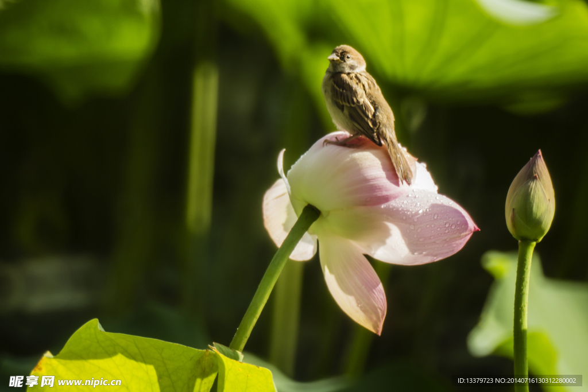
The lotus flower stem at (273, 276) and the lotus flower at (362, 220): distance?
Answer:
0.096 m.
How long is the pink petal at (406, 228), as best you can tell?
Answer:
0.127 m.
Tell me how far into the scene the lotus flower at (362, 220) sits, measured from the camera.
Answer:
0.502 m.
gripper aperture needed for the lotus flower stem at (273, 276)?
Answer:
0.010 m.
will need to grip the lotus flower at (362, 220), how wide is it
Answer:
0.163 m.
